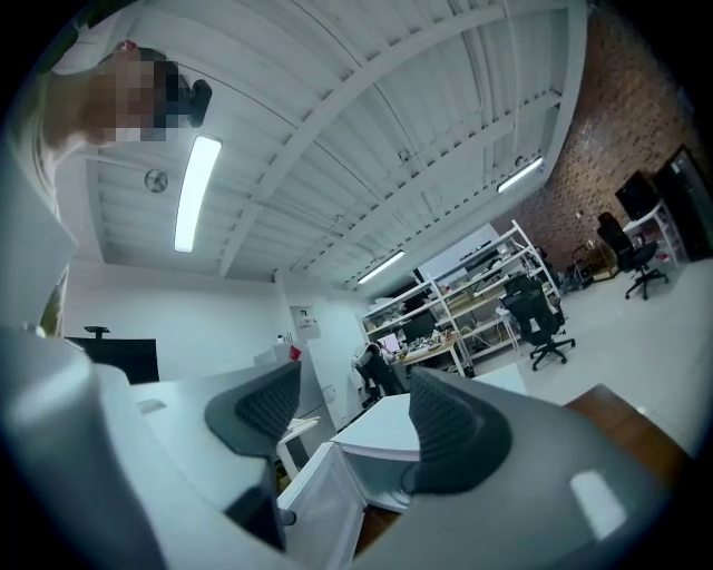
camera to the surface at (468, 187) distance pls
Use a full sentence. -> The camera sees the surface at (468, 187) at a depth of 2.69 meters.
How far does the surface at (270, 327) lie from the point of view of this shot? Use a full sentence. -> In camera coordinates, the surface at (270, 327) has a depth of 2.59 meters.
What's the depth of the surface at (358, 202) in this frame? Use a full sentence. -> From the look of it, the surface at (358, 202) is 2.40 meters from the camera.
